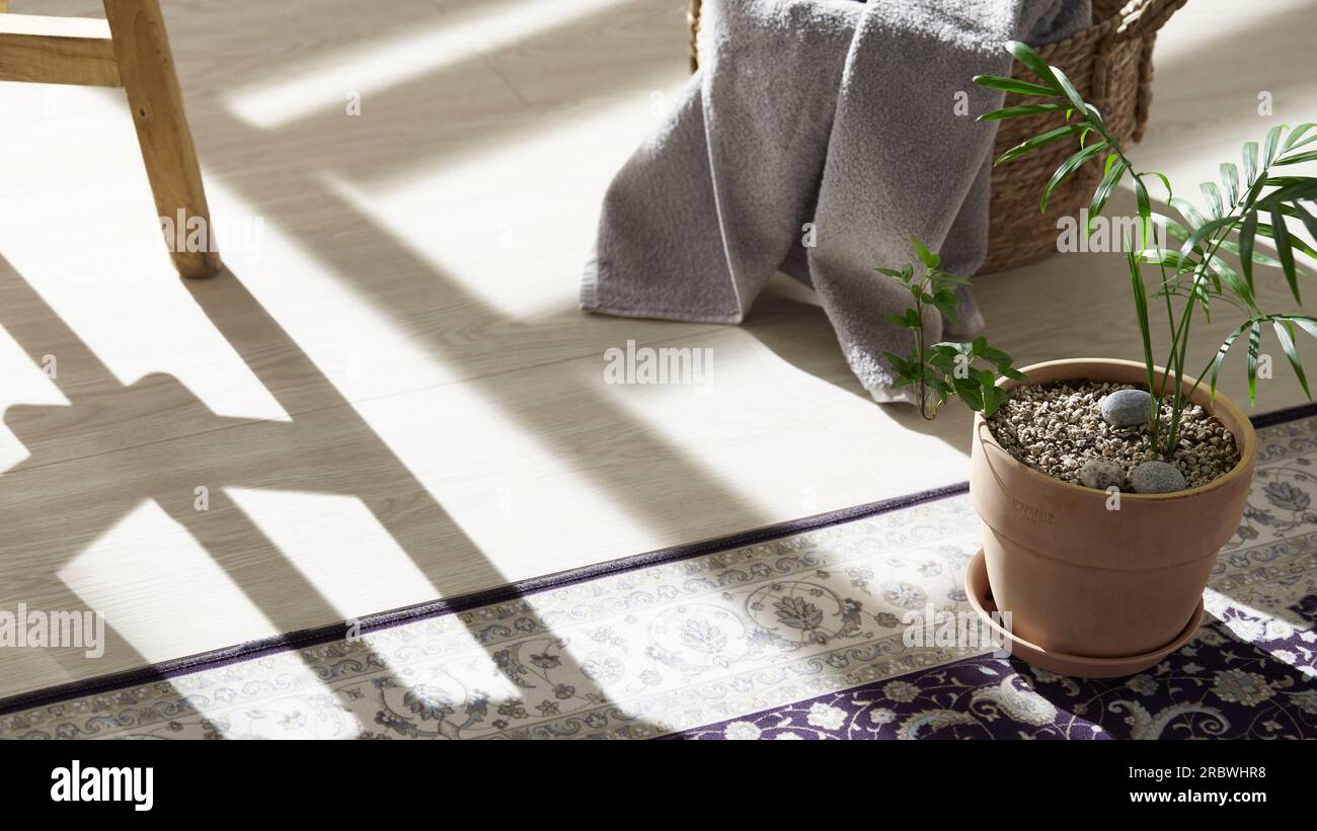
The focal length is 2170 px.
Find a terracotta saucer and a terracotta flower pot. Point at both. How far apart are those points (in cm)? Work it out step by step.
Terracotta saucer: pixel (1061, 658), depth ≈ 141.5 cm
Terracotta flower pot: pixel (1101, 546), depth ≈ 134.0 cm
Gap across the image ≈ 7.8 cm
Depth gap = 141.5 - 134.0 = 7.5 cm
Distance = √(gap across the image² + depth gap²) = √(7.8² + 7.5²) = 10.8 cm
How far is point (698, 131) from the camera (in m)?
1.770
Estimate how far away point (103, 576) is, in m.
1.529
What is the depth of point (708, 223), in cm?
181.5
